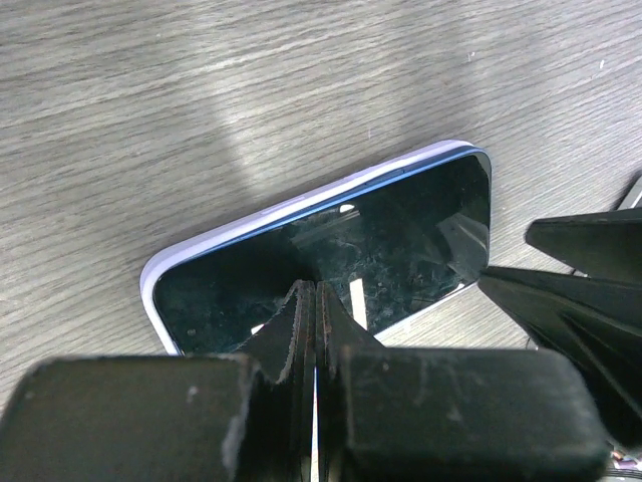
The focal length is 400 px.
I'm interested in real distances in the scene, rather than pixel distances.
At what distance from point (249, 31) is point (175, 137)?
4.2 centimetres

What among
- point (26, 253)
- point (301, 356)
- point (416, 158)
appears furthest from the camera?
point (416, 158)

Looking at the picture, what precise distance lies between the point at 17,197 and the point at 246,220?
6.8cm

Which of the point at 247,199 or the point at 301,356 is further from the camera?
the point at 247,199

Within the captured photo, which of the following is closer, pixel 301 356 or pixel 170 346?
pixel 301 356

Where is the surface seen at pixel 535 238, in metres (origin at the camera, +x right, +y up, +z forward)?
(0.100, 0.002, 0.184)

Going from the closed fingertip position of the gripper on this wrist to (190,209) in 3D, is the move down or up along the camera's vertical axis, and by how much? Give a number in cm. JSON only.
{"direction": "up", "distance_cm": 3.0}

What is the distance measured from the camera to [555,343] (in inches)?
6.04

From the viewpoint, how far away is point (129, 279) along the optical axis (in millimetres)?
136

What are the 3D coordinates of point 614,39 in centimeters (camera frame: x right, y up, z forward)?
(15.3, 10.6, 20.4)

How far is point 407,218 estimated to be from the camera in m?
0.165

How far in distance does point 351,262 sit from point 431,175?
49 millimetres

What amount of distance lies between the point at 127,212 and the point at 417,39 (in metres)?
0.126

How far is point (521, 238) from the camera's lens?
0.737 ft

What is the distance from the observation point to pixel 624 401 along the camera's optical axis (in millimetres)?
136

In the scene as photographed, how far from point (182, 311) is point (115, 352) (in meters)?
0.033

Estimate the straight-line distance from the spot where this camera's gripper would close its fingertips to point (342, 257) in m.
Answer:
0.019

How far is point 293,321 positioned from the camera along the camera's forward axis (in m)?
0.100

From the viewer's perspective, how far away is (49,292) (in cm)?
12.6

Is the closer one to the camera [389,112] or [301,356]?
[301,356]

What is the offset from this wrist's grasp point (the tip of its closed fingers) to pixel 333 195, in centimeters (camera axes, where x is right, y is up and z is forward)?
(0.8, 3.7, 0.2)

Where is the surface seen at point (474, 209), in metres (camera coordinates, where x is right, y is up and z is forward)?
(0.071, 0.016, 0.182)

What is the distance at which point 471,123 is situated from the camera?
0.591 feet

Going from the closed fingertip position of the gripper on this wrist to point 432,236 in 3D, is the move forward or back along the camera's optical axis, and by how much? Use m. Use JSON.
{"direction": "forward", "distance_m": 0.026}

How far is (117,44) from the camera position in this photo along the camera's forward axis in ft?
0.368

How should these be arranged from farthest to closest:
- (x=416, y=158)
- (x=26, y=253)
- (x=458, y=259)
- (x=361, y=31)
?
(x=458, y=259)
(x=416, y=158)
(x=361, y=31)
(x=26, y=253)

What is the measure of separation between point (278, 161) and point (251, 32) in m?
0.043
